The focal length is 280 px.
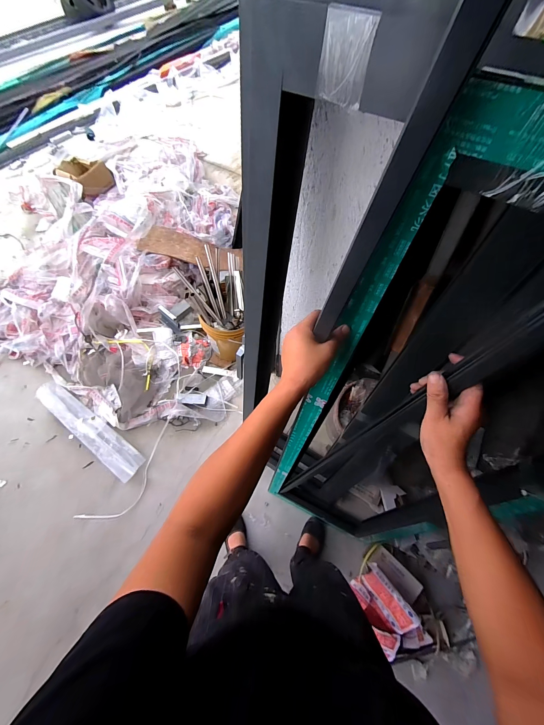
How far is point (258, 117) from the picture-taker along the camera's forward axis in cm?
38.3

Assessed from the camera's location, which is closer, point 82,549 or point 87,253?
point 82,549

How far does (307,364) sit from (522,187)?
259 mm

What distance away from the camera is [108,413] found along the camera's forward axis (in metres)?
1.542

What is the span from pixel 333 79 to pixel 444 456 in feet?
1.495

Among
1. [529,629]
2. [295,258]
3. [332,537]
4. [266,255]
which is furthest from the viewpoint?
[332,537]

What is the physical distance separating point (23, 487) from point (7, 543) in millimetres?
238

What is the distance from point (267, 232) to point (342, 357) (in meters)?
0.252

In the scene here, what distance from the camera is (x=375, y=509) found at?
49.67 inches

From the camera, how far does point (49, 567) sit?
1.277 m

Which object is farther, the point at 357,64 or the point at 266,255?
the point at 266,255

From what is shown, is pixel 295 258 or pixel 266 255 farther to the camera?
pixel 295 258

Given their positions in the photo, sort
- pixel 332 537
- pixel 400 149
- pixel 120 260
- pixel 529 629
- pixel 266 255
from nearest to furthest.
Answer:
pixel 400 149 → pixel 529 629 → pixel 266 255 → pixel 332 537 → pixel 120 260

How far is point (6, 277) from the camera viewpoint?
78.96 inches

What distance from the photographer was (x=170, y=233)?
6.130 ft

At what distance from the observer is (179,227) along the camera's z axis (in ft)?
6.442

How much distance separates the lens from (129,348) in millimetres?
1677

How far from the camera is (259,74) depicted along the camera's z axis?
0.348 metres

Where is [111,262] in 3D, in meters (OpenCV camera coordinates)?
(-0.997, -0.621, 1.738)

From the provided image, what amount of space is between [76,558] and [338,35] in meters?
1.868

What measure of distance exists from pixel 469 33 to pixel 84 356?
2.020 m

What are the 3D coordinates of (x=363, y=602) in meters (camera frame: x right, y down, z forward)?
(0.362, 0.949, 1.107)

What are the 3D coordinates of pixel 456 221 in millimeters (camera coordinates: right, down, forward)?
(401, -307, 610)
